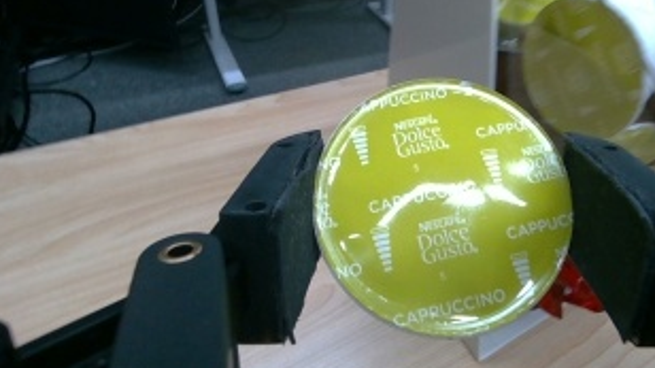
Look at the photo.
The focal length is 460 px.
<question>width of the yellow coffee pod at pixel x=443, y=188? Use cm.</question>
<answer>4.5</answer>
